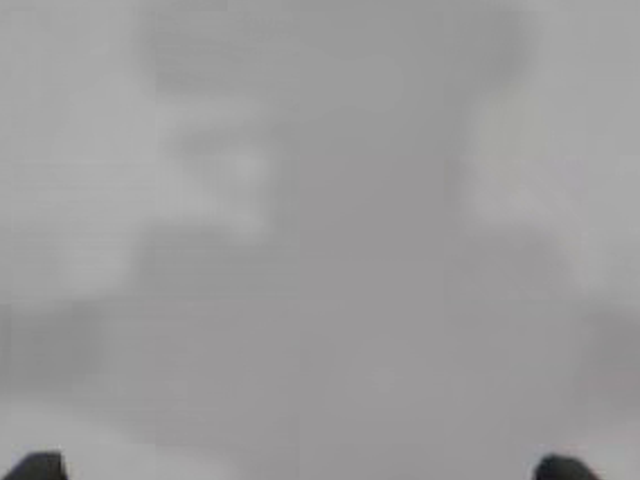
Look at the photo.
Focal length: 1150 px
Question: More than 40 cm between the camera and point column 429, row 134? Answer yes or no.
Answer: No

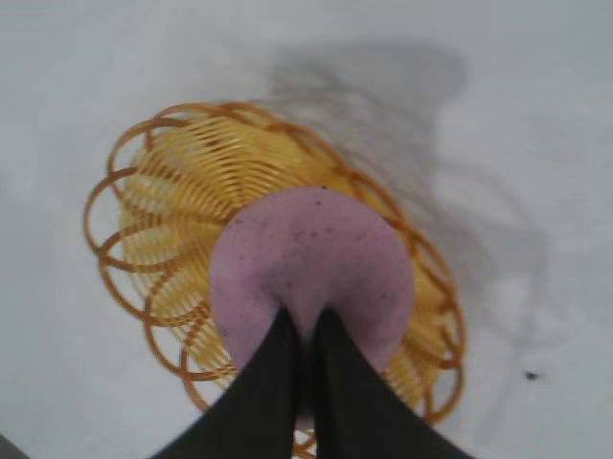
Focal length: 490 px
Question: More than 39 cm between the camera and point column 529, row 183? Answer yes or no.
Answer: No

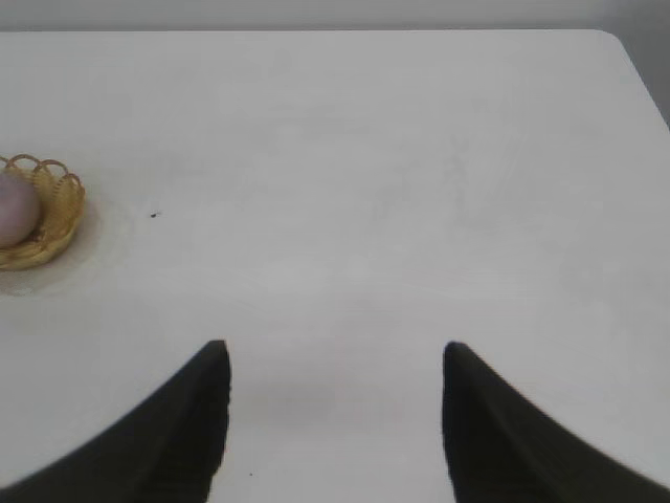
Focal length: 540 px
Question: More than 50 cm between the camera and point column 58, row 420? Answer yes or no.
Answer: No

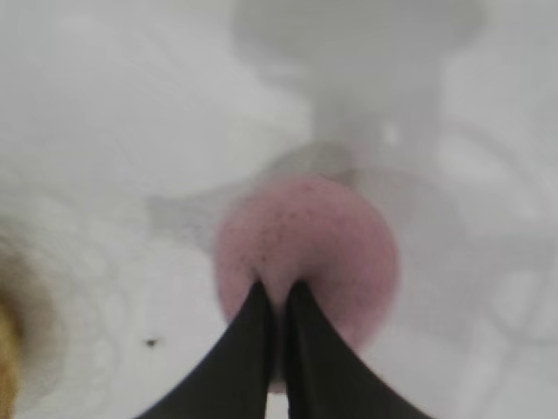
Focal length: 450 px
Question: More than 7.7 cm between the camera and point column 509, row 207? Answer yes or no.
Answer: Yes

